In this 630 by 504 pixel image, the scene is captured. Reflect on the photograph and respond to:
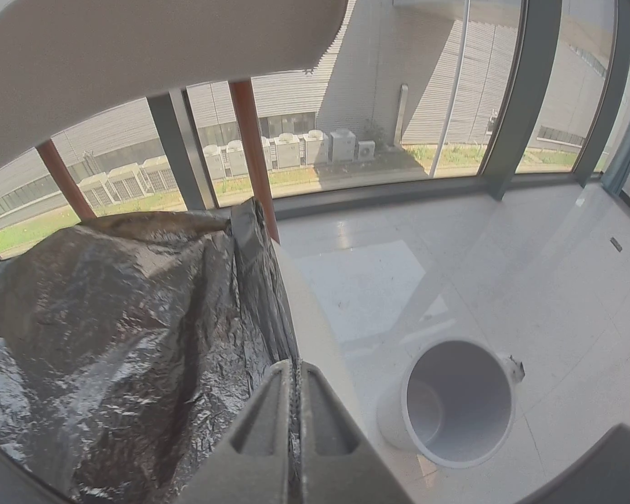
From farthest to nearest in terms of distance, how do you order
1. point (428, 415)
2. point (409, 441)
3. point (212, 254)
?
point (428, 415)
point (409, 441)
point (212, 254)

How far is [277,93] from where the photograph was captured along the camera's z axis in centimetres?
64.4

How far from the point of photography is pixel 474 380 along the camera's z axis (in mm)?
388

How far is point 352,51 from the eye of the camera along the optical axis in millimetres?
601

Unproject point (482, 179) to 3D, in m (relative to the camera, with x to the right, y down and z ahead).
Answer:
(0.886, -0.368, 1.080)

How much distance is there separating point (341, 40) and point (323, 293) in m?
0.788

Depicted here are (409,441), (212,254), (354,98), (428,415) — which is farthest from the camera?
(354,98)

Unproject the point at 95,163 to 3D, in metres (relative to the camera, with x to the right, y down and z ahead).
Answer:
(-0.726, -0.296, 0.558)

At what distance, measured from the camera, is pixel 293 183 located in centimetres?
91.0

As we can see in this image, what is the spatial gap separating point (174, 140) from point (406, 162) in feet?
2.953

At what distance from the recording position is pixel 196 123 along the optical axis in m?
0.626

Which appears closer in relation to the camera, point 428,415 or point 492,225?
point 428,415

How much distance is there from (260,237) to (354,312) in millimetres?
531

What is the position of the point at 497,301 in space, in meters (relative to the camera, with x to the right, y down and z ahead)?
(0.628, 0.169, 0.699)

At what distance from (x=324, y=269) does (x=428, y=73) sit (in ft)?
2.694

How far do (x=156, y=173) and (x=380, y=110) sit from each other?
32.59 inches

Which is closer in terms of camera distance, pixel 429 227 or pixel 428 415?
pixel 428 415

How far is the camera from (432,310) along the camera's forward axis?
26.90 inches

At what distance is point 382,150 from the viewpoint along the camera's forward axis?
2.973 ft

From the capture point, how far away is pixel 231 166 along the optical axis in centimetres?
78.2

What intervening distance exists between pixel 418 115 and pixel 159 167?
982 mm

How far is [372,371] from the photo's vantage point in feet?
1.881

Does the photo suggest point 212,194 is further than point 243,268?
Yes
